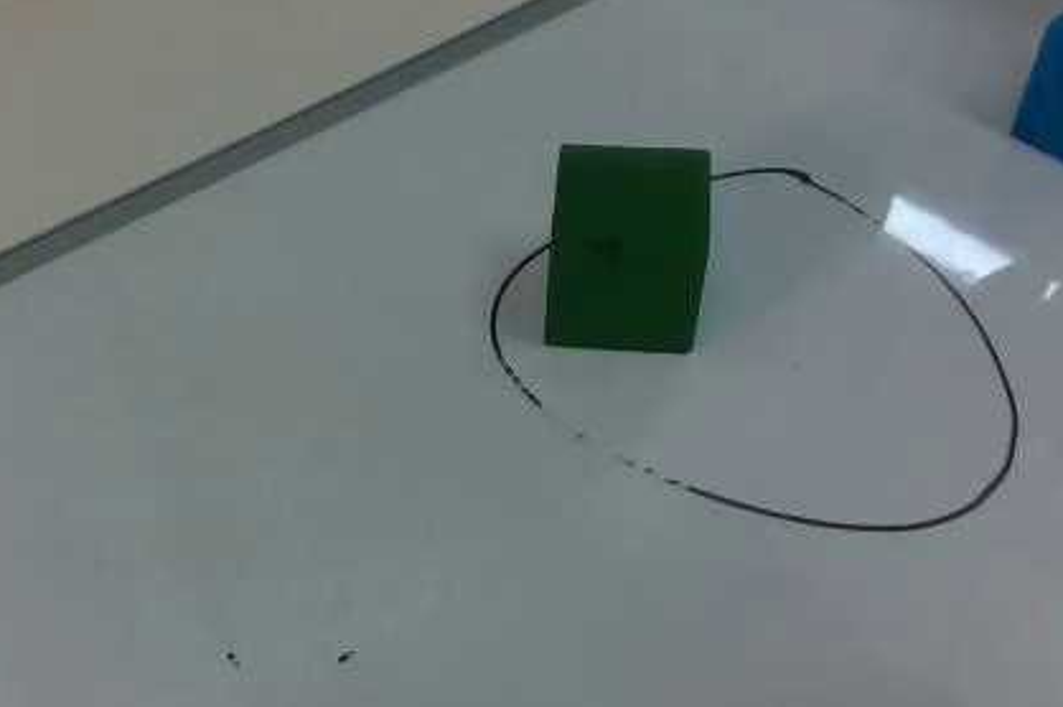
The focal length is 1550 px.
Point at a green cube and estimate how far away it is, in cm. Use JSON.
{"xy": [629, 250], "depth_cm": 50.4}
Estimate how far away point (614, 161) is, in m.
0.518
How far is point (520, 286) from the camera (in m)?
0.561
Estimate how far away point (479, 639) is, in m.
0.461
